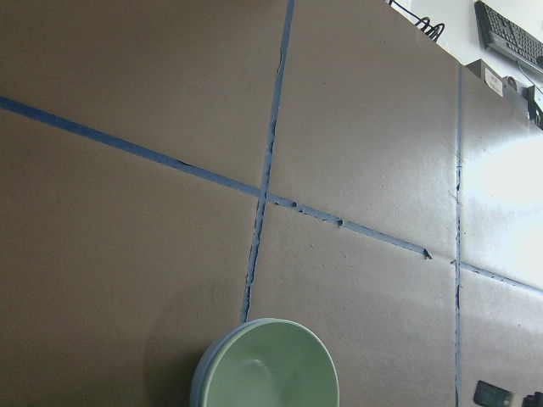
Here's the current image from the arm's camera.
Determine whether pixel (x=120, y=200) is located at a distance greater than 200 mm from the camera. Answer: Yes
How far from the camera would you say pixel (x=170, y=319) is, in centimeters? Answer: About 37.3 cm
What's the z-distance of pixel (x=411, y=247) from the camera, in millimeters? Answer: About 599 mm
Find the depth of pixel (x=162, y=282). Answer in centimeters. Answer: About 37.4 cm
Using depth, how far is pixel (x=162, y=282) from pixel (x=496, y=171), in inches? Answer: About 28.1 in
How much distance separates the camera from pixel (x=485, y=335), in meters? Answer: About 0.674 m
